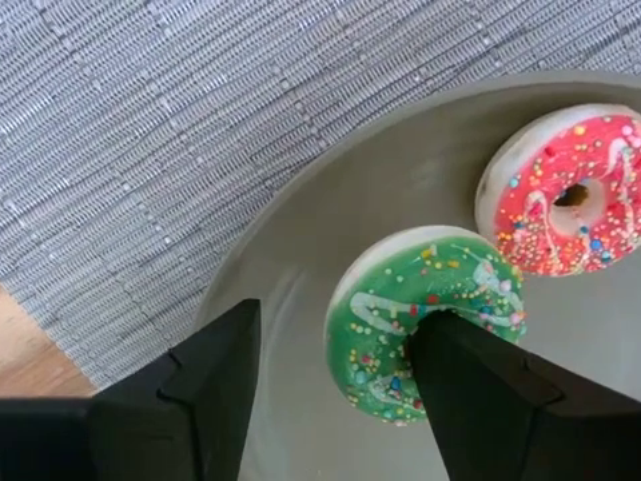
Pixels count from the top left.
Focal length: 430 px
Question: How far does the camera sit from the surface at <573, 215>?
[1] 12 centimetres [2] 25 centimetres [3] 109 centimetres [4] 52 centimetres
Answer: [1]

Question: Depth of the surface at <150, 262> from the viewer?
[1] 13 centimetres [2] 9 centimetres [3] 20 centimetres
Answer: [1]

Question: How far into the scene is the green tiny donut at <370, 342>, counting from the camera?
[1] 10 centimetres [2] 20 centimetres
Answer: [1]

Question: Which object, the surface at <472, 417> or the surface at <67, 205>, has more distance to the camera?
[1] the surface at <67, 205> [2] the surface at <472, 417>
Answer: [1]

